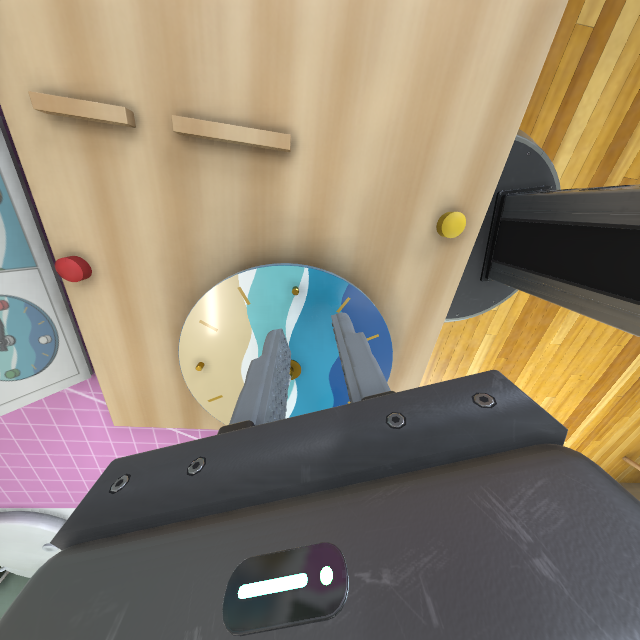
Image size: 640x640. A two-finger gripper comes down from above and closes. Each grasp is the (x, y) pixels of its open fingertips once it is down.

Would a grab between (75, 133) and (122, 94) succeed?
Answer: No

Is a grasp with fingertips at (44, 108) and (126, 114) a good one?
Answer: No

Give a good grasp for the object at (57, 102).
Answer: [[80, 77], [96, 144]]

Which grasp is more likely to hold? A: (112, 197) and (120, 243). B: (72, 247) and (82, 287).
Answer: B

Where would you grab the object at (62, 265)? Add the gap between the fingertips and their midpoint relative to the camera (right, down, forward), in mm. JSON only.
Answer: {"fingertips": [[57, 242], [93, 292]], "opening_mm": 39, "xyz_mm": [-183, -39, 177]}

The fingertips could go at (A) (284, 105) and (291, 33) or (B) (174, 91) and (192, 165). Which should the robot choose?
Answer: B

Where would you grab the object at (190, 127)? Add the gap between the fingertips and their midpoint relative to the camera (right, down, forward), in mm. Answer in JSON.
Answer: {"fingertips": [[235, 104], [236, 165]], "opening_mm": 32, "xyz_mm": [-53, -116, 149]}

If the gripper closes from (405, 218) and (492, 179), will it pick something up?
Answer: No

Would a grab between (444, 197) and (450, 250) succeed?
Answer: Yes

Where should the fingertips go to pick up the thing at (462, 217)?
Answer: [[440, 250], [458, 195]]

